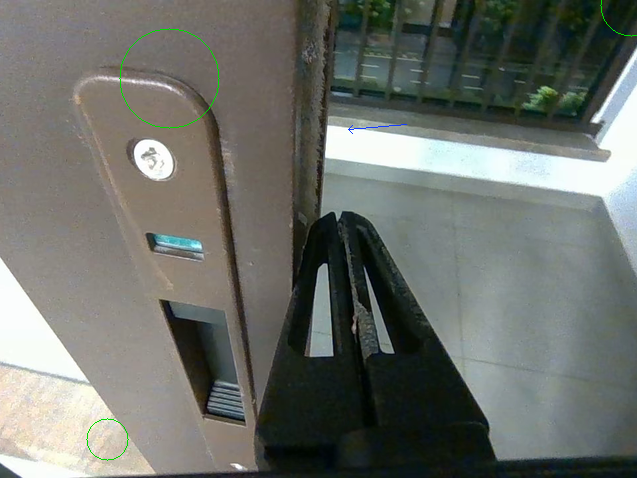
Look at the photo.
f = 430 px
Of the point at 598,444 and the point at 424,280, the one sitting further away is the point at 424,280.
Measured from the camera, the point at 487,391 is 1.28m away.
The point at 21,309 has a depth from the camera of 1.32m.
